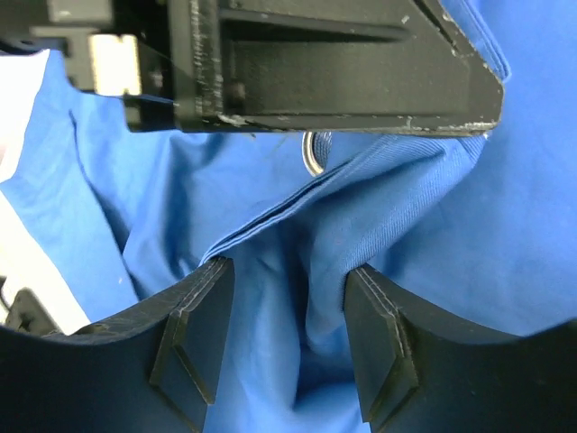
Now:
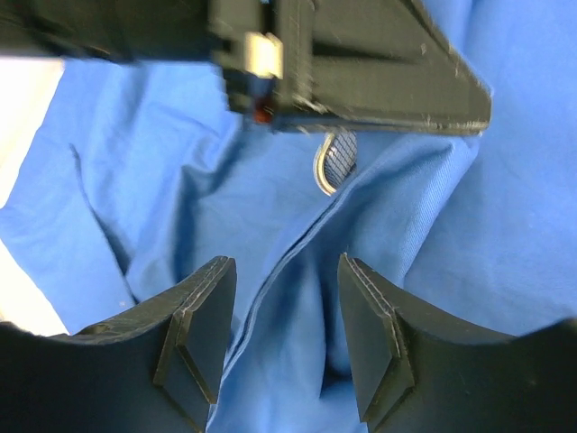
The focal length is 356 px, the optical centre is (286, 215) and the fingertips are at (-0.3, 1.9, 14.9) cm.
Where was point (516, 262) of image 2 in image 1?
[538, 271]
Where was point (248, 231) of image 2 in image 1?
[242, 208]
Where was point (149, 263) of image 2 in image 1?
[142, 243]
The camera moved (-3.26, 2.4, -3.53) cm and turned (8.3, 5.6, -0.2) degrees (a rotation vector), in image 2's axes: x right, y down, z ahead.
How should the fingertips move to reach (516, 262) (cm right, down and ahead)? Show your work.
In image 1: (538, 271)
Lens distortion: small
Without the rotation = (538, 271) rotated by (-8.3, -5.6, 0.2) degrees = (496, 321)
Parallax in y = 321 - 262 = 59 px
Pixels from centre = 321 - 215 = 106 px
Depth = (focal length * move down - pixels from centre * move ahead) / parallax = (356 * 2.4 - 106 * (-3.53)) / 59 = (854.4 - (-374.18)) / 59 = 1228.58 / 59 = 20.8 cm
Right of the camera ≈ 13.6 cm
Down from the camera ≈ 2.8 cm
From the fingertips = (right, down, depth) - fingertips = (13.6, 2.8, 20.8) - (-0.3, 1.9, 14.9) = (13.9, 0.9, 5.9) cm
If I closed now, would that point be between the fingertips? no
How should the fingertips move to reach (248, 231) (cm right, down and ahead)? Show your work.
In image 1: (242, 208)
Lens distortion: small
Without the rotation = (242, 208) rotated by (-8.3, -5.6, 0.2) degrees = (206, 260)
Parallax in x = 206 - 248 = -42 px
Pixels from centre = 206 - 286 = -80 px
Depth = (focal length * move right - pixels from centre * move ahead) / parallax = (356 * (-3.26) - (-80) * (-3.53)) / (-42) = (-1160.56 - 282.4) / (-42) = -1442.96 / (-42) = 34.4 cm
Right of the camera = (x - centre x) * depth / focal length = (248 - 286) * 34.4 / 356 = -3.7 cm
Down from the camera = (y - centre y) * depth / focal length = (231 - 215) * 34.4 / 356 = 1.5 cm
From the fingertips = (right, down, depth) - fingertips = (-3.7, 1.5, 34.4) - (-0.3, 1.9, 14.9) = (-3.4, -0.4, 19.5) cm
If I closed now, would that point be between the fingertips? no
